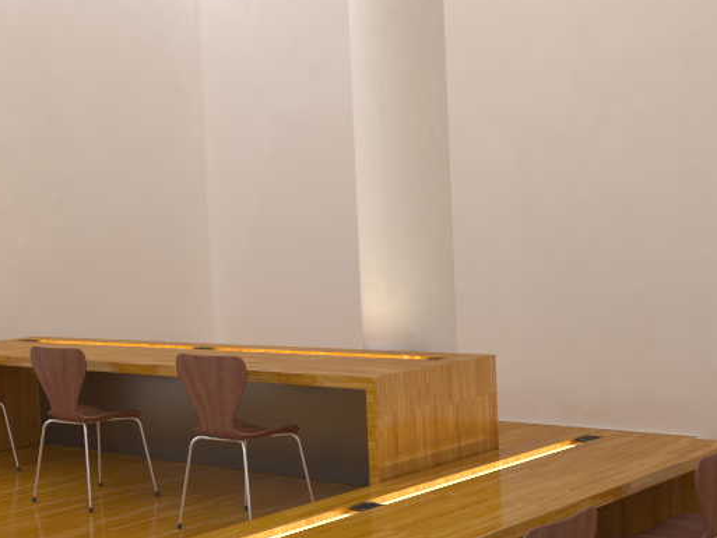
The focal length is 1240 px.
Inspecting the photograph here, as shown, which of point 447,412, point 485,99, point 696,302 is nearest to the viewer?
point 447,412

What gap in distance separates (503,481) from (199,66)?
16.8ft

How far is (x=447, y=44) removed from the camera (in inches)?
287

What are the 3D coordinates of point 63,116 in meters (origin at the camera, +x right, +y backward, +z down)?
(-1.85, -7.84, -0.96)

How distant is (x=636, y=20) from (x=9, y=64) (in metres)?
3.73

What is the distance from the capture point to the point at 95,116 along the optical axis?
26.3 feet

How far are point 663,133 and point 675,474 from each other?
2.42 m

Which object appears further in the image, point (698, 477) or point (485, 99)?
point (485, 99)

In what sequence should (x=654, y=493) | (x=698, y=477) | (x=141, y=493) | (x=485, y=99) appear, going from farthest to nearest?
(x=485, y=99), (x=141, y=493), (x=654, y=493), (x=698, y=477)

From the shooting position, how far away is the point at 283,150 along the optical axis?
8.23 m

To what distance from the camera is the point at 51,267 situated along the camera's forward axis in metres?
7.76

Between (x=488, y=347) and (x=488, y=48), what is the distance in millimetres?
1730

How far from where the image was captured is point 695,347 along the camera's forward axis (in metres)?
6.36

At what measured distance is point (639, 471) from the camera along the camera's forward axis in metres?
4.43

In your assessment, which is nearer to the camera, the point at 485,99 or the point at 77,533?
the point at 77,533

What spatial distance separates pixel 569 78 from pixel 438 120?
159cm

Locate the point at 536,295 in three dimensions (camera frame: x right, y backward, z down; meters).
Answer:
(1.00, -6.99, 0.15)

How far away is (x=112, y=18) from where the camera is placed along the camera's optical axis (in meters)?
8.14

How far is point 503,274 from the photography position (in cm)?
712

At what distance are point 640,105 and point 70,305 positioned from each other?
3.74m

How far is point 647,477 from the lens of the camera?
438cm

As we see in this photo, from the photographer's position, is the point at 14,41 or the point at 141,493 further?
the point at 14,41

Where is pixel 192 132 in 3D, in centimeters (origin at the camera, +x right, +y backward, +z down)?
(-116, -865, -95)
